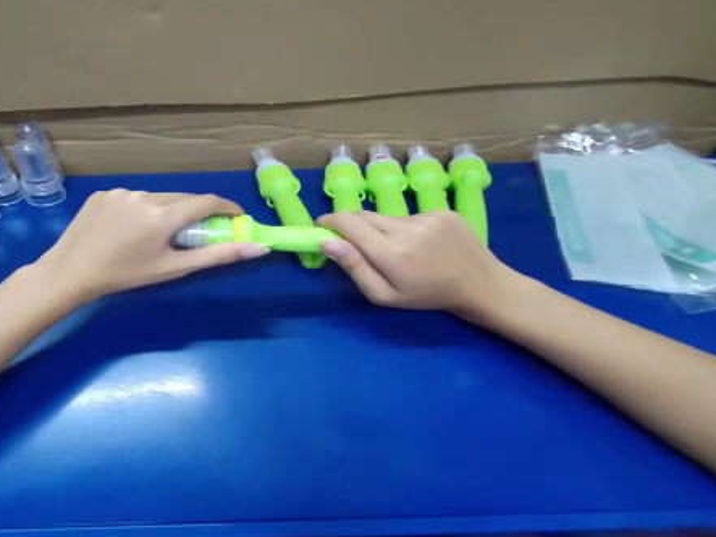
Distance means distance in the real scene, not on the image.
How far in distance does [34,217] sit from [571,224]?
0.48 meters

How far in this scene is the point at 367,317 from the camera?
0.36 meters

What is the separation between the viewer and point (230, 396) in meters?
0.30

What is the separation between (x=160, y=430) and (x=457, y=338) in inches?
7.82

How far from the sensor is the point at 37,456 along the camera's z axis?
0.800 ft

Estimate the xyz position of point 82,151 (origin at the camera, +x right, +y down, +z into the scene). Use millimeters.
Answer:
(-257, -149, 435)

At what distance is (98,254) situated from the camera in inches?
10.24

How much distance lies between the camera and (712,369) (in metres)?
0.33

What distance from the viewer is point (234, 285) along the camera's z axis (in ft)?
1.19

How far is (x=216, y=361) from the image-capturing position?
1.025ft

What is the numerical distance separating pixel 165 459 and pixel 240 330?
11.2 centimetres

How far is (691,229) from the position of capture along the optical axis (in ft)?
1.64

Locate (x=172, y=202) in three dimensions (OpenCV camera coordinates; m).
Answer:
(-0.104, -0.050, 0.275)

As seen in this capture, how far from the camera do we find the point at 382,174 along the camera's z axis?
1.539ft

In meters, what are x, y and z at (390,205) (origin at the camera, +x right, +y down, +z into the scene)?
(0.023, -0.070, 0.452)
